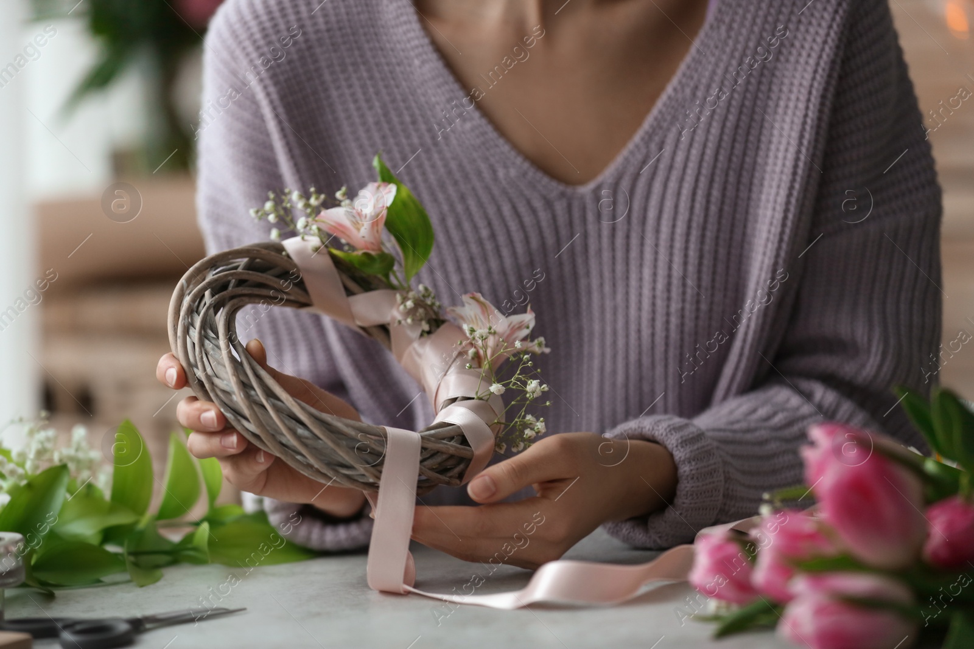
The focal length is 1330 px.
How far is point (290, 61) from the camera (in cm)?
107.6
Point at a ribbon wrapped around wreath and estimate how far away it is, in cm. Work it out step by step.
Position in the image: (414, 350)
Opposite edges: (235, 249), (605, 603)
Apparent size = √((605 - 235)² + (603 - 249)²) = 512 px
Real size ≈ 30.3 cm
Depth = focal length · real size / apparent size = 1330 · 30.3 / 512 = 78.7 cm
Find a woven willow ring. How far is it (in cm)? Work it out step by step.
Position in the image: (265, 394)
Opposite edges: (180, 280), (426, 491)
Apparent size = √((426 - 180)² + (491 - 280)²) = 324 px
Real size ≈ 18.5 cm
Depth = focal length · real size / apparent size = 1330 · 18.5 / 324 = 75.9 cm
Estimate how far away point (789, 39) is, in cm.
106.6
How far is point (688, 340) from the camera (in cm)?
108.5
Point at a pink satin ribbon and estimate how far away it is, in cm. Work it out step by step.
Position in the image: (478, 436)
Opposite edges: (283, 241), (579, 603)
Apparent size = √((579 - 283)² + (603 - 241)²) = 468 px
Real size ≈ 27.3 cm
Depth = focal length · real size / apparent size = 1330 · 27.3 / 468 = 77.6 cm
